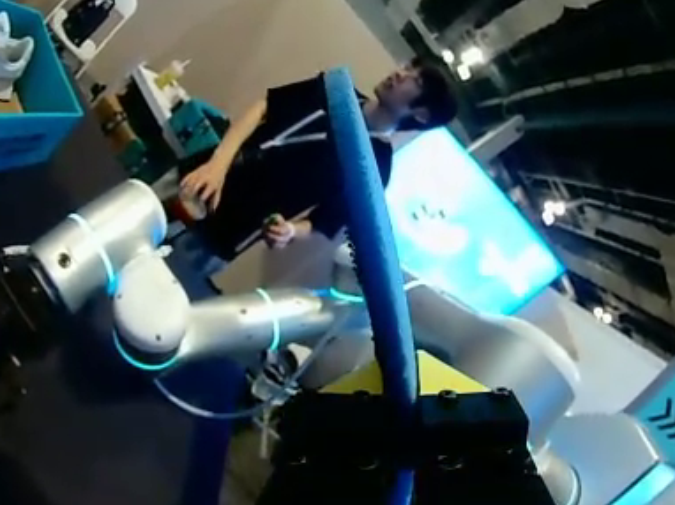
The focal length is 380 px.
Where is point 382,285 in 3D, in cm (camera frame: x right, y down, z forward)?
(1.0, 0.7, 8.1)

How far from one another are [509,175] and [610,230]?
227.0cm

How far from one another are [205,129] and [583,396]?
3.090 metres

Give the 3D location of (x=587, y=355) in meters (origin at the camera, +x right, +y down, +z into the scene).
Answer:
(2.037, 0.945, 2.556)

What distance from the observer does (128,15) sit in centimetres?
168.0

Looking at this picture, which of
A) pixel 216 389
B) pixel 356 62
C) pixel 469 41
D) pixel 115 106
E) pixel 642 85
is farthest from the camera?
pixel 469 41

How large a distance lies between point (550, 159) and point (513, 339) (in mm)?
6270

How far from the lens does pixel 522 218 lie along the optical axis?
163.2 centimetres

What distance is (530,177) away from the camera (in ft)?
20.177

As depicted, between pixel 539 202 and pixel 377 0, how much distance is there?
16.486ft

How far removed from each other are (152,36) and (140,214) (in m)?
2.337

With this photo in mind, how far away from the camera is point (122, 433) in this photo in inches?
17.70

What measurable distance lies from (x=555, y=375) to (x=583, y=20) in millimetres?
4812

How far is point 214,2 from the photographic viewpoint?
80.45 inches

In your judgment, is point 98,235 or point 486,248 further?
point 486,248

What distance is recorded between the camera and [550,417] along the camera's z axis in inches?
10.66

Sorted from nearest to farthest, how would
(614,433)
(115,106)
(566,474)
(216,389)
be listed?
(566,474)
(614,433)
(216,389)
(115,106)

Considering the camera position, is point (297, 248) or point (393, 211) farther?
point (297, 248)

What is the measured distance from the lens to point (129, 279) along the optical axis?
1.294 ft

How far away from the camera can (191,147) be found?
1555 mm

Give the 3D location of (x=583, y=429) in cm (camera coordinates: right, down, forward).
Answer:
(35.1, 28.5, 43.0)

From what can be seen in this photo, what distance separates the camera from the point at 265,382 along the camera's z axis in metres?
1.546

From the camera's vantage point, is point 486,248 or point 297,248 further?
point 297,248
